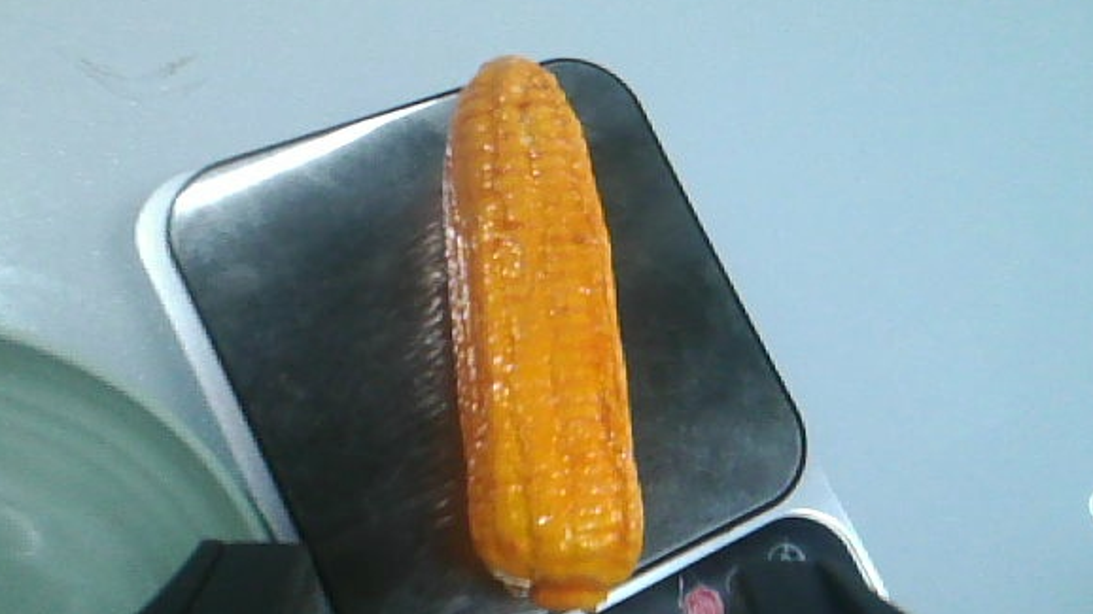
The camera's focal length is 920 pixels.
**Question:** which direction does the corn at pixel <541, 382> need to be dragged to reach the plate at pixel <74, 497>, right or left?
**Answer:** left

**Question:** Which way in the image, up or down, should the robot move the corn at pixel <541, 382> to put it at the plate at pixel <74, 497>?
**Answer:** down

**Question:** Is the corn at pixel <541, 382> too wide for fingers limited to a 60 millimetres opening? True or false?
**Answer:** False.

